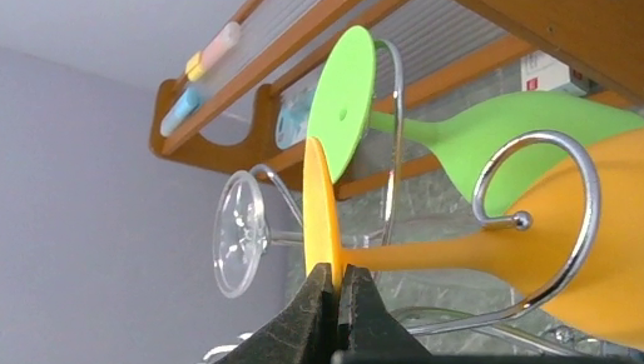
Of the surface at (221, 273) and the surface at (174, 359), which lies nearer to the camera?
A. the surface at (221, 273)
B. the surface at (174, 359)
A
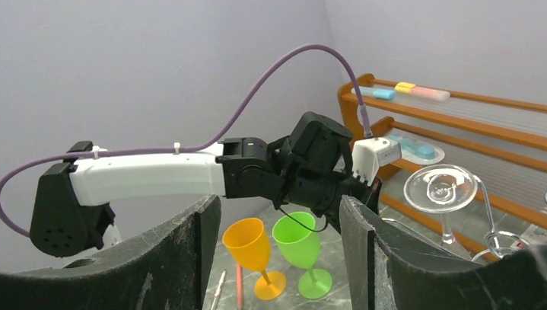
Of the surface at (330, 233) and the surface at (314, 160), which lies nearer to the camera?
A. the surface at (314, 160)
B. the surface at (330, 233)
A
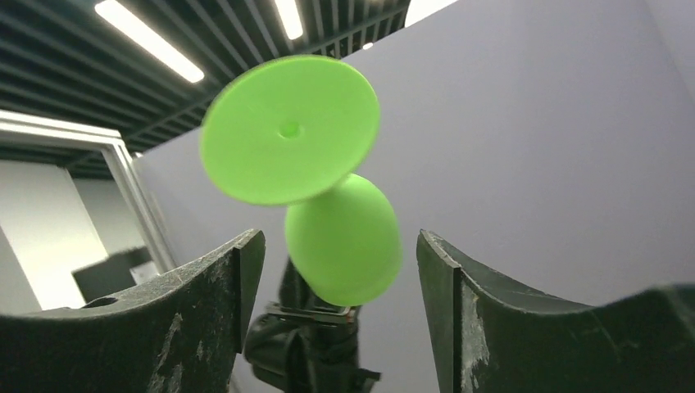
Of the surface at (647, 274) and the surface at (77, 30), which lies nearer to the camera?
A. the surface at (647, 274)
B. the surface at (77, 30)
A
